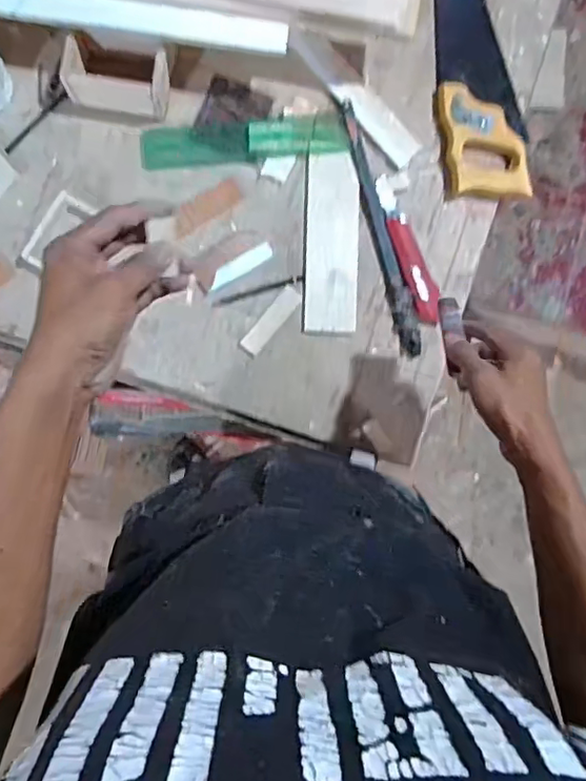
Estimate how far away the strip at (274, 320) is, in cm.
69.9
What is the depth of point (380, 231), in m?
0.702
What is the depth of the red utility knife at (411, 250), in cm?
71.0
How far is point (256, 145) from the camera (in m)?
0.703
